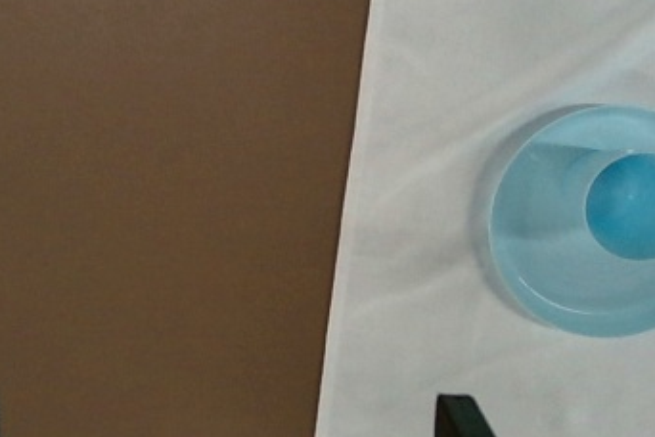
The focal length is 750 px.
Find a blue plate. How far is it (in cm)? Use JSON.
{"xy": [611, 206], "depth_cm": 57.9}
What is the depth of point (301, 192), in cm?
61.0
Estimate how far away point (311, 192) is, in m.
0.61
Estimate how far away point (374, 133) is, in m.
0.60
